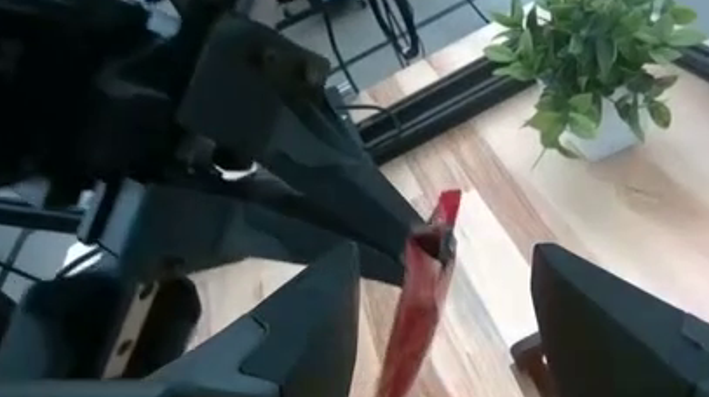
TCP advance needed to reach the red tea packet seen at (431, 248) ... 0.010 meters
